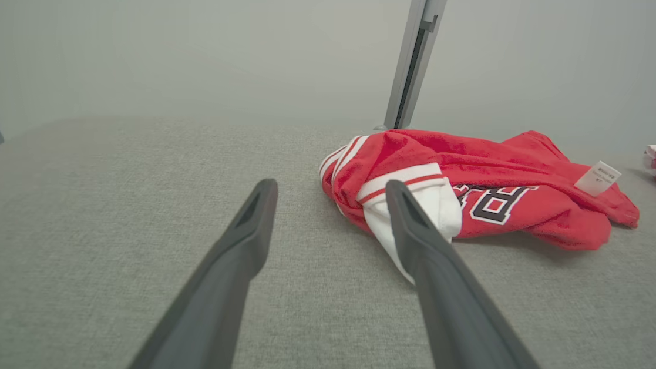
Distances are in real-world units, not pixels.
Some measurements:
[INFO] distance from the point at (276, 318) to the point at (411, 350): 8.2 cm.
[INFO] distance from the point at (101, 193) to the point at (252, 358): 20.6 cm.
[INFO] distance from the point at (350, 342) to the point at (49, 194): 28.5 cm.
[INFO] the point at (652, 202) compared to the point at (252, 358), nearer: The point at (252, 358).
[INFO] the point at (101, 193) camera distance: 25.9 cm.
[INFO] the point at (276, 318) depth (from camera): 17.9 cm.
